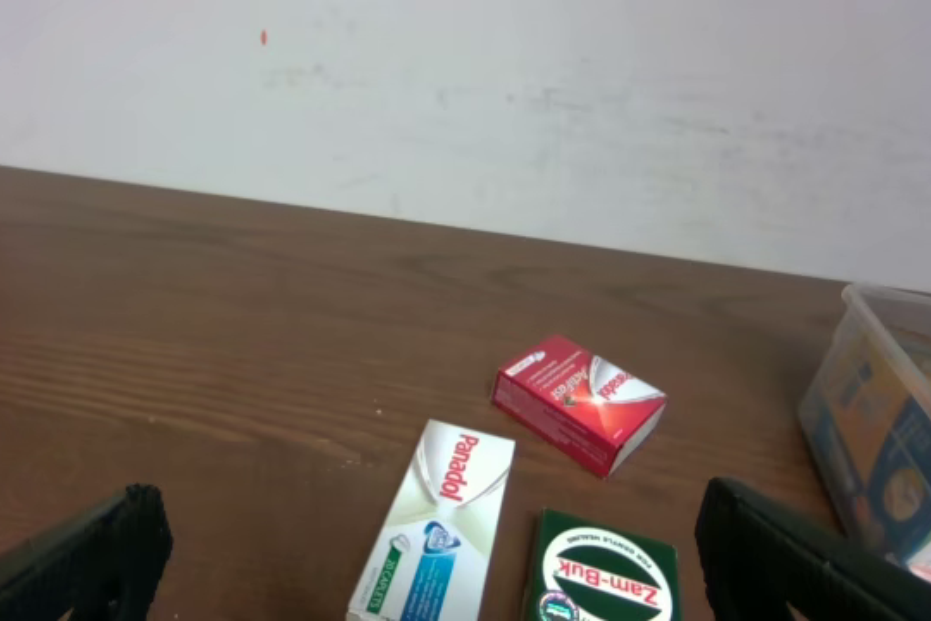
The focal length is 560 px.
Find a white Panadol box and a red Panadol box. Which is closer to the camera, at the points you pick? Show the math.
White Panadol box: at (421, 585), depth ≈ 23.1 cm
Red Panadol box: at (571, 395), depth ≈ 34.4 cm
Compare the depths: 23.1 < 34.4
Closer to the camera: white Panadol box
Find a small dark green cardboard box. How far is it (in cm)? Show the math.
Position in the image: (600, 568)
Edges: (531, 564), (676, 564)
Size in pixels = 676 − 531 = 145 px
Real size ≈ 6.8 cm
Depth = focal length × real size ÷ size in pixels = 560 × 6.8 ÷ 145 = 26.3 cm
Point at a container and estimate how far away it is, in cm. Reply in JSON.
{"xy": [885, 402], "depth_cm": 30.5}
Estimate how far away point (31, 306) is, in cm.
41.3
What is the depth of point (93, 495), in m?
0.281
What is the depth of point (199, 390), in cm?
35.4
